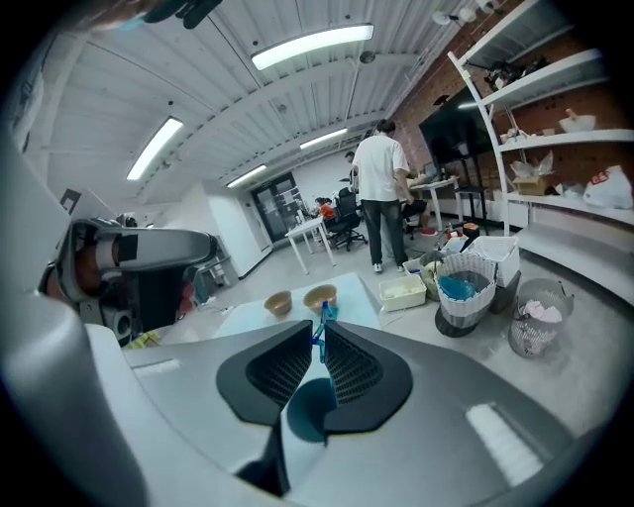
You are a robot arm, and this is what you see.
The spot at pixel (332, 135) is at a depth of 296 cm.
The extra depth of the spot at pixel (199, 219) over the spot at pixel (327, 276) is 117 cm.
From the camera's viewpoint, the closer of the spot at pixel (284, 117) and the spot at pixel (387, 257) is the spot at pixel (387, 257).
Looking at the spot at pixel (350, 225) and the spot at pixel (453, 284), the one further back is the spot at pixel (350, 225).
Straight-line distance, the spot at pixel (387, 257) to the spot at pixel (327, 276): 88 cm.
